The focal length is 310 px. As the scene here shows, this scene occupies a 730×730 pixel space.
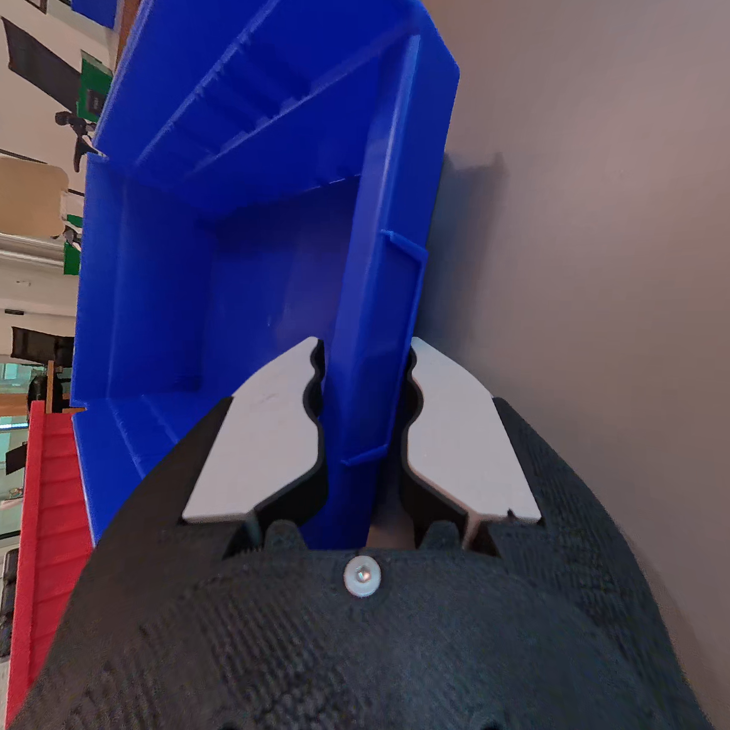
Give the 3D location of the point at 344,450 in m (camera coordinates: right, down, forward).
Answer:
(-0.007, 0.030, 0.110)

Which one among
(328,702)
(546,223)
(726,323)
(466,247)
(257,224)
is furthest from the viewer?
(257,224)

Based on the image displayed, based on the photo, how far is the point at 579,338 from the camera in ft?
0.335

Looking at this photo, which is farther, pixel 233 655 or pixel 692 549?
pixel 692 549

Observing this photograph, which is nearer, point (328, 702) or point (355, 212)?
point (328, 702)

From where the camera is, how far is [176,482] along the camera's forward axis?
0.225ft

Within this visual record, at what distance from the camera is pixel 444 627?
0.045 m

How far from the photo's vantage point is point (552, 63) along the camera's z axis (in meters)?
0.111

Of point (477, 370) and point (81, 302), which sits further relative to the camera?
point (81, 302)

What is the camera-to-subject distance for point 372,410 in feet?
0.378

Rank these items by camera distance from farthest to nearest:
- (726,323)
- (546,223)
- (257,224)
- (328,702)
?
(257,224) > (546,223) > (726,323) > (328,702)

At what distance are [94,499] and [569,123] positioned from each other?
0.269 metres

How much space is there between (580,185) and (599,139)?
1.4 cm

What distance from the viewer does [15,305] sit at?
3564 mm

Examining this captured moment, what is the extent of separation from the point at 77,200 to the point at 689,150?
2166 mm

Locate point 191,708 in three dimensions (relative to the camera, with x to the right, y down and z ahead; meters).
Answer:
(-0.021, 0.042, 0.038)

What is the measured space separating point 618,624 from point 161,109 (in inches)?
10.57

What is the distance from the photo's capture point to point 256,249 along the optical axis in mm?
255

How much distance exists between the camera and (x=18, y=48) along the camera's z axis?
1567mm

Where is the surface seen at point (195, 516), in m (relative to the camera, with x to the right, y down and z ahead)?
(-0.034, 0.030, 0.062)

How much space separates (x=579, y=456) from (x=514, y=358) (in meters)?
0.038

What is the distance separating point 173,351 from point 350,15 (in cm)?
30.4

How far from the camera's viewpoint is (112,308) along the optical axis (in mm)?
272
